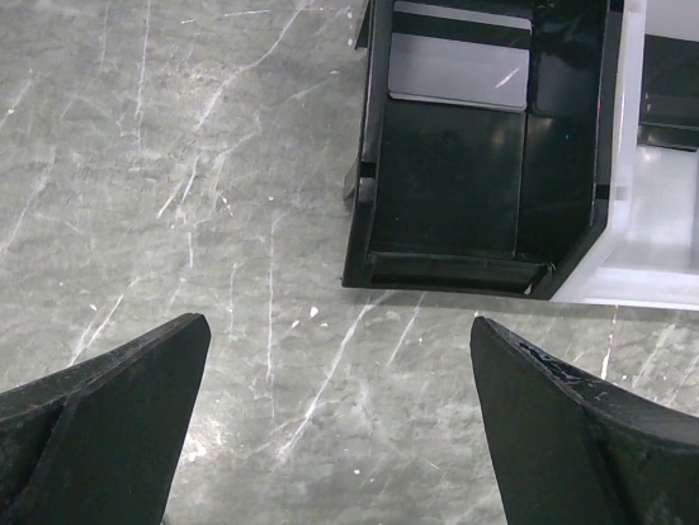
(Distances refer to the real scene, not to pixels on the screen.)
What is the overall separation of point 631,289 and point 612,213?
0.064m

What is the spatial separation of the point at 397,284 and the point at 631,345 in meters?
0.170

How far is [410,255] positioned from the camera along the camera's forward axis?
0.826 feet

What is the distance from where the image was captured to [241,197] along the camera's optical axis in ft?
0.963

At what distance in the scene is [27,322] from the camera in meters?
0.283

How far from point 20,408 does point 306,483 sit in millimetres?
249

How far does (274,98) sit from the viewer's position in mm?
294

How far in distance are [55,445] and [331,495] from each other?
25.2 cm

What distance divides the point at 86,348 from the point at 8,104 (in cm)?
14.4

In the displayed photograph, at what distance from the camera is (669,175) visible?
317 millimetres

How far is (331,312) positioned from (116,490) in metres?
0.204

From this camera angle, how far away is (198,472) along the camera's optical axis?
0.964ft

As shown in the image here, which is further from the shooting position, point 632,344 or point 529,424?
point 632,344

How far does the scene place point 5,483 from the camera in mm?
69

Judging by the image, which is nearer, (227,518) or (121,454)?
(121,454)

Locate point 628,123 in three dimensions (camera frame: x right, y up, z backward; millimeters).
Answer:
(132, 66, -232)

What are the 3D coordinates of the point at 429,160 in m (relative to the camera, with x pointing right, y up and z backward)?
(0.048, 0.062, -0.300)

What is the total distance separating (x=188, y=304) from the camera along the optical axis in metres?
0.291

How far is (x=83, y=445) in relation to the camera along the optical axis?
0.087 metres

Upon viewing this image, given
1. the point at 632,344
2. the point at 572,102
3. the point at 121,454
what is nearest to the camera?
the point at 121,454

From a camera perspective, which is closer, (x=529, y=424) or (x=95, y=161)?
(x=529, y=424)

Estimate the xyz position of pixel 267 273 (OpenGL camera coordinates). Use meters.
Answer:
(-0.049, -0.006, -0.296)

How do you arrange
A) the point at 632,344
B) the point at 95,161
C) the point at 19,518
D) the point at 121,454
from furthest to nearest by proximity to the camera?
the point at 632,344 > the point at 95,161 > the point at 121,454 > the point at 19,518
